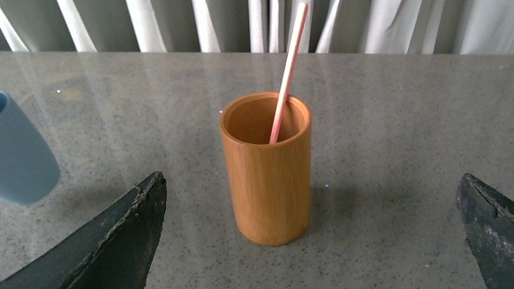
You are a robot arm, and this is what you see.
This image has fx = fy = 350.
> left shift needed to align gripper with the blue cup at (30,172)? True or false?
true
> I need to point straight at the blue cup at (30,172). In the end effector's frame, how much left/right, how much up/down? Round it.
Move 9in left and 6in down.
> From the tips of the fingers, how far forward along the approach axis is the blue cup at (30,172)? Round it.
I'd say 7in.
